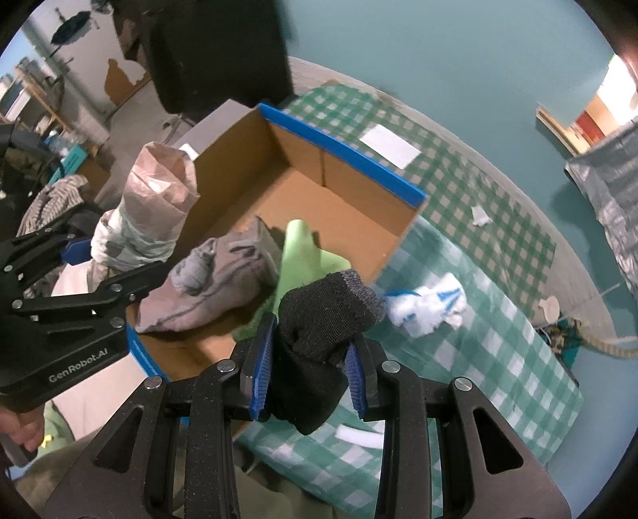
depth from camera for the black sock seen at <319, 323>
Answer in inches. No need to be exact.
Close to 4 inches.
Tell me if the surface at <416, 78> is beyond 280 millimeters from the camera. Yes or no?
yes
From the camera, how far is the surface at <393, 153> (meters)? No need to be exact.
I'd estimate 0.75 meters.
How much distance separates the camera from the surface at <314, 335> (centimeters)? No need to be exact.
9 centimeters or so.
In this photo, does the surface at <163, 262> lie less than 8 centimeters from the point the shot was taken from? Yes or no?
no
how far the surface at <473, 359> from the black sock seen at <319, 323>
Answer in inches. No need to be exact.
About 12 inches apart.
